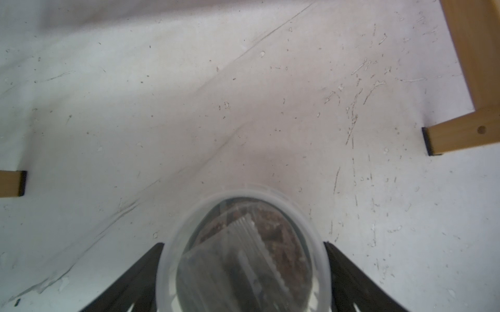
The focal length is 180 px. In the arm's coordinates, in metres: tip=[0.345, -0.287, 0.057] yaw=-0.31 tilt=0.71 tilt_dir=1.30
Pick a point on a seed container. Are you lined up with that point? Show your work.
Seed container: pixel (243, 257)
Going straight down, the gripper lands at: (246, 252)
Error right in the image ≈ 0.001 m
Error up in the image ≈ 0.004 m
Image right, in the arm's axes = (cos(yaw), sin(yaw)) = (cos(-0.31), sin(-0.31)) = (0.952, -0.305)
Image up, in the arm's axes = (-sin(yaw), cos(yaw)) = (0.305, 0.952)
Move = error right * image right + error up * image up = 0.001 * (0.952, -0.305) + 0.004 * (0.305, 0.952) = (0.002, 0.004) m
Goal = tip + move = (0.345, -0.287) + (0.002, 0.004) = (0.347, -0.283) m
Length of the move = sqrt(0.002^2 + 0.004^2) = 0.004 m
Lined up (within 0.02 m)? 0.004 < 0.02, so yes
